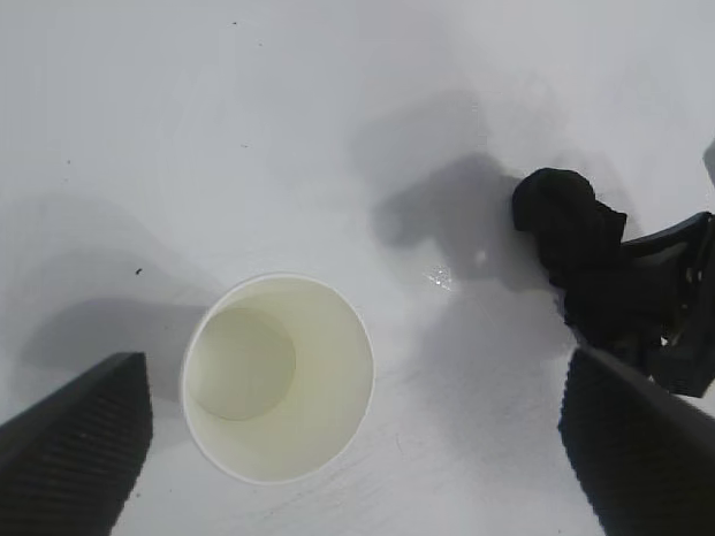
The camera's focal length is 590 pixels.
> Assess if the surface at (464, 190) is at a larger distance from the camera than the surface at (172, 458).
Yes.
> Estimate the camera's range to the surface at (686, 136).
Approx. 16.7 in.
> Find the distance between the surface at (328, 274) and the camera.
Approx. 12.2 in.
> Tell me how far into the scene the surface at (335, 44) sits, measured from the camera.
Approx. 12.8 in.
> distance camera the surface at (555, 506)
Approx. 13.9 in.
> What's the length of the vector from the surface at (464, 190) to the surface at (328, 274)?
Approx. 3.9 in.
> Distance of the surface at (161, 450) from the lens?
Approx. 10.7 in.
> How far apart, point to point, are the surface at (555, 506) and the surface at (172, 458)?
Approx. 8.7 in.
